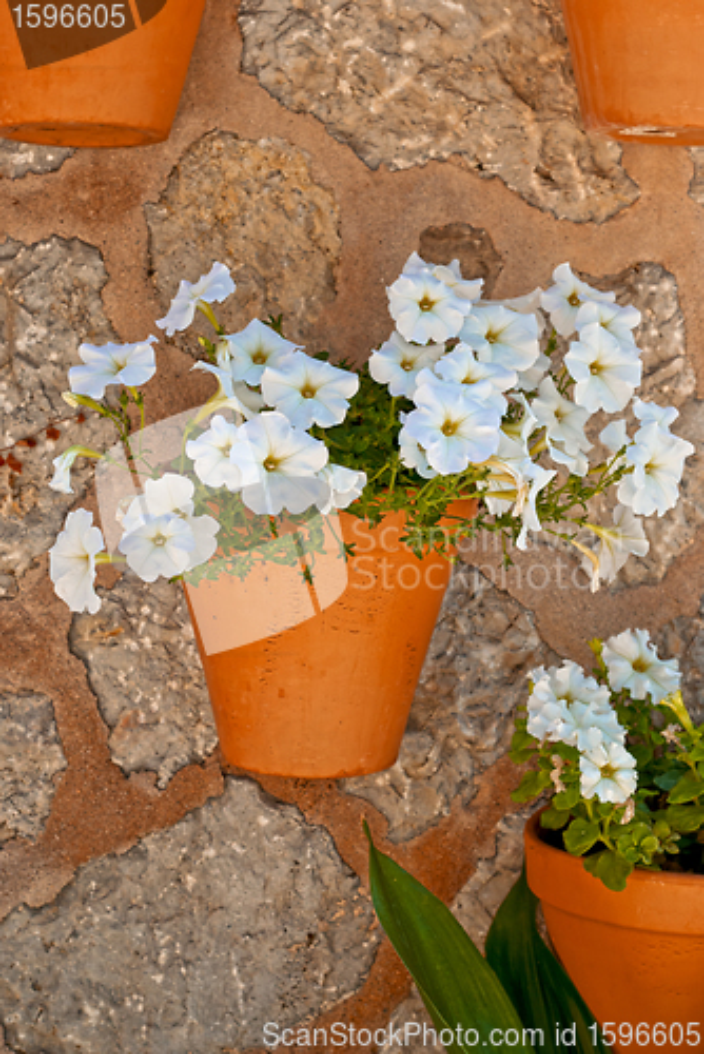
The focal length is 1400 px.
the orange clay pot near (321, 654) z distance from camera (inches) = 35.3
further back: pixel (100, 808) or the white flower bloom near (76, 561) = pixel (100, 808)
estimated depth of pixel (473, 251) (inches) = 41.2
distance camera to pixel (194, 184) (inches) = 39.9
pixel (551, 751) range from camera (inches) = 36.6
